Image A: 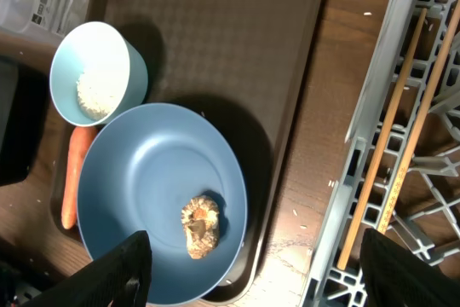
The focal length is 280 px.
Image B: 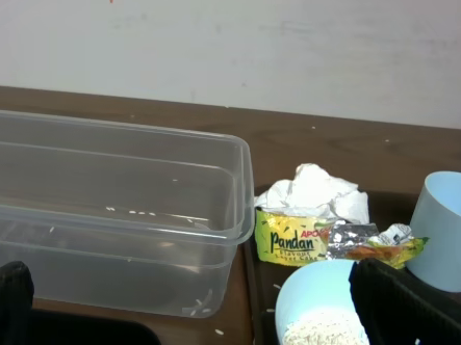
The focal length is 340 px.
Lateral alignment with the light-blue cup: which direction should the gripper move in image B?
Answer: right
